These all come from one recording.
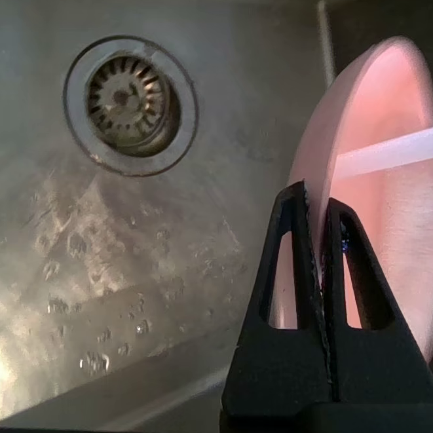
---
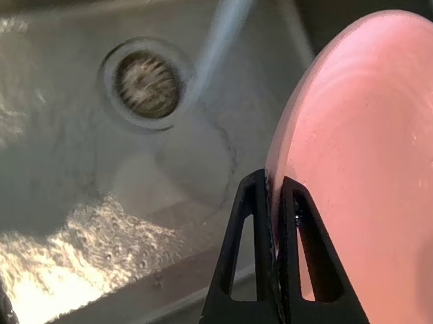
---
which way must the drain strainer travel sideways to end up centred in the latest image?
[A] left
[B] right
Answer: B
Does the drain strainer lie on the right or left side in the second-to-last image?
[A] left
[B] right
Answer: A
